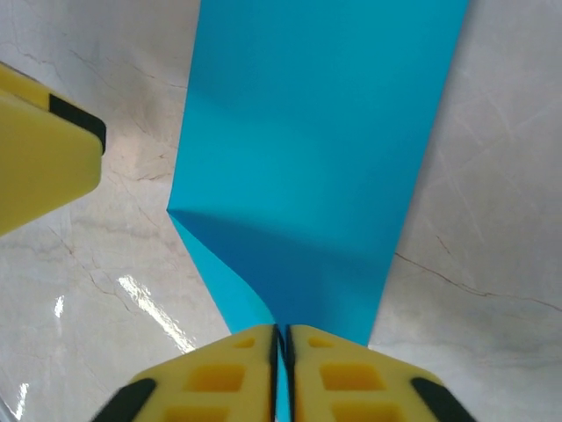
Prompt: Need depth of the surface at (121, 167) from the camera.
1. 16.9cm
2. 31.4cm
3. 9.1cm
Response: 1.

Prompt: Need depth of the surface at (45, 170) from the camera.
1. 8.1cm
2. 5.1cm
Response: 1.

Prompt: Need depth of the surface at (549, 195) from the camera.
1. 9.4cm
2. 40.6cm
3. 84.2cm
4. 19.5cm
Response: 1.

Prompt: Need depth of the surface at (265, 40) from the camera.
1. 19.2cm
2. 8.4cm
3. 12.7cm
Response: 3.

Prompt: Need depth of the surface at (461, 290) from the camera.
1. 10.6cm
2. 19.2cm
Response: 1.

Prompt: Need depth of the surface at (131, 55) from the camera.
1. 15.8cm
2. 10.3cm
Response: 1.

